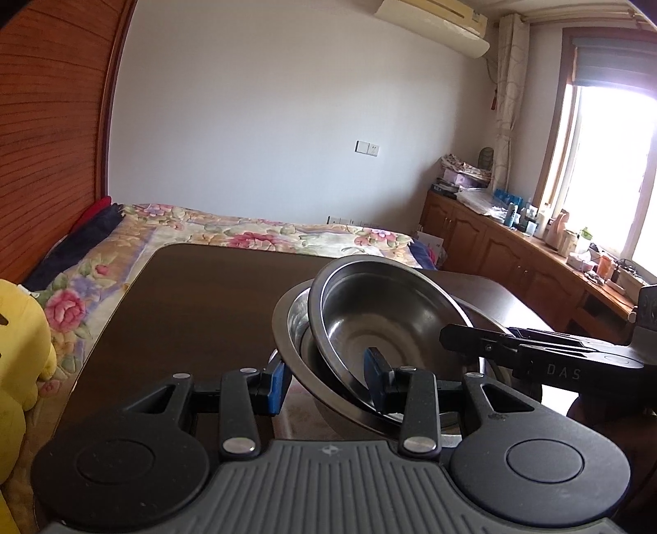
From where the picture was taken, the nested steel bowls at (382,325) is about 0.213 m away.
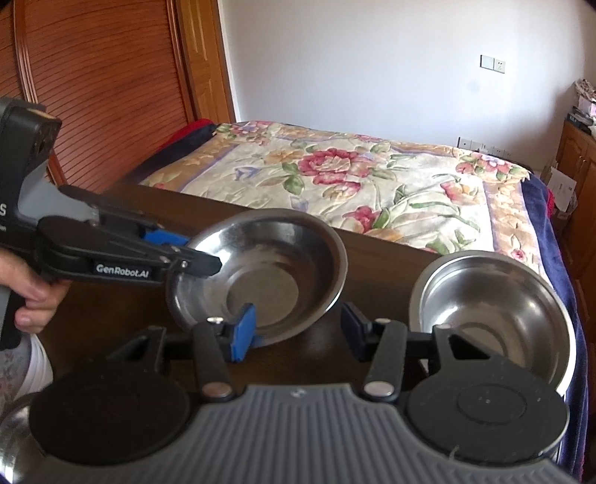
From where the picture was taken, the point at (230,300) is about 0.190 m away.
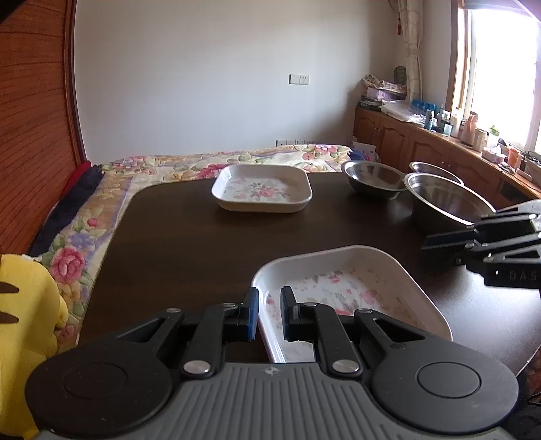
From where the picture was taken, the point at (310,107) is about 1.988 m away.
